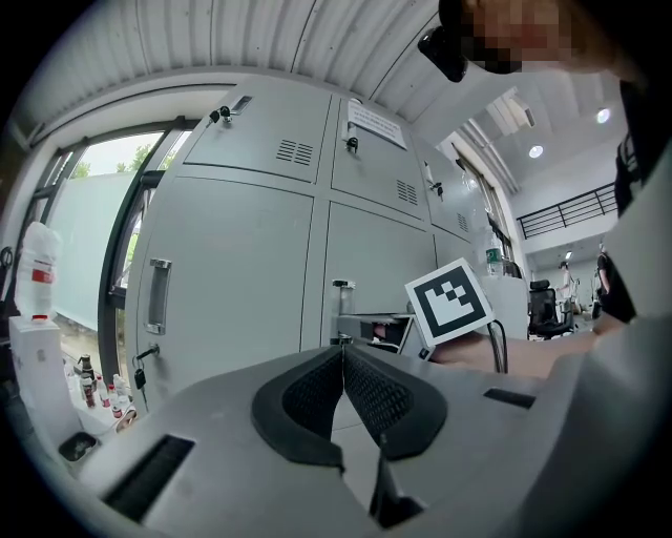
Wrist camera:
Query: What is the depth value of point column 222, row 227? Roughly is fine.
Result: Estimated at 20 centimeters.
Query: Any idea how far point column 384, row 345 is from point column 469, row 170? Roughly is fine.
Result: It comes to 545 centimeters.
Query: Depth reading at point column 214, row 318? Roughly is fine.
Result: 18 centimeters.
